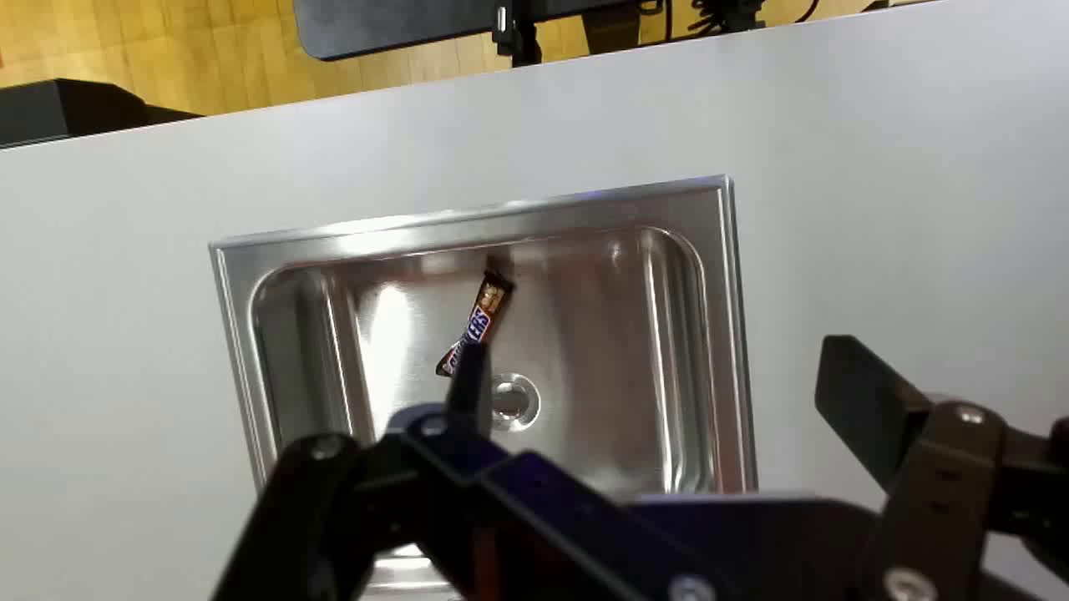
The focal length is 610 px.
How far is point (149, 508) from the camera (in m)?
0.689
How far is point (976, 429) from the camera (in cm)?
11.3
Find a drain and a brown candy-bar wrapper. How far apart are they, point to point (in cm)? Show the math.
Drain: pixel (514, 401), depth: about 68.2 cm
Brown candy-bar wrapper: pixel (495, 289), depth: about 65.5 cm
Gap across the image: about 12.6 cm
Depth gap = 68.2 - 65.5 = 2.7 cm
Total distance = sqrt(gap across the image^2 + depth gap^2) = sqrt(12.6^2 + 2.7^2) = 12.9 cm
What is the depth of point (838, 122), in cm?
54.1
